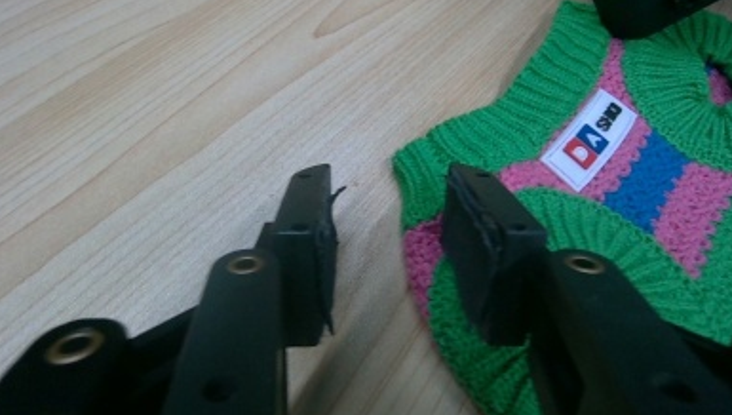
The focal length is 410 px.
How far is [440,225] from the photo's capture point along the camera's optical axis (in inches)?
4.08

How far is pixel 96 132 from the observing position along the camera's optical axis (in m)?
0.12

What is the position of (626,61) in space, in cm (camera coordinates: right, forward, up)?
(8.8, 13.9, 4.9)

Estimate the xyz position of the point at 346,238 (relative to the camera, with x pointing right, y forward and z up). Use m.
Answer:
(-0.005, 0.113, -0.009)

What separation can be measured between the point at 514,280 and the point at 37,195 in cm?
12.3

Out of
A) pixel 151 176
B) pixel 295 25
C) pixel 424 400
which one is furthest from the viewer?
pixel 295 25

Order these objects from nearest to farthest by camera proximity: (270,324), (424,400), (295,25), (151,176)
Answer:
(270,324) < (424,400) < (151,176) < (295,25)

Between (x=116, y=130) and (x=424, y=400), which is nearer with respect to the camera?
(x=424, y=400)

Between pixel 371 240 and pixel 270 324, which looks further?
pixel 371 240

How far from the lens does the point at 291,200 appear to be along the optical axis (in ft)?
0.28

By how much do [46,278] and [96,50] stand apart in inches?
3.09

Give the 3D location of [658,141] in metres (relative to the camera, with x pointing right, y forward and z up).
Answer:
(0.084, 0.119, 0.019)

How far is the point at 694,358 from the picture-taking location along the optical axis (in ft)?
0.17

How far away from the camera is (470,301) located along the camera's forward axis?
0.08 metres

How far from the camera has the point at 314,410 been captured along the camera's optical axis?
0.09m

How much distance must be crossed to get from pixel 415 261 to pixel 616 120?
0.07 metres

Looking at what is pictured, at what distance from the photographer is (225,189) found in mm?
116

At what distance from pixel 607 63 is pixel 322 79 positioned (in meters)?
0.10

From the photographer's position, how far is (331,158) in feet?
0.41

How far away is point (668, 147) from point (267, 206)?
115 millimetres

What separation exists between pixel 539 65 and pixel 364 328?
0.323 ft

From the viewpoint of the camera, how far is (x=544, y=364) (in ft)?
0.21
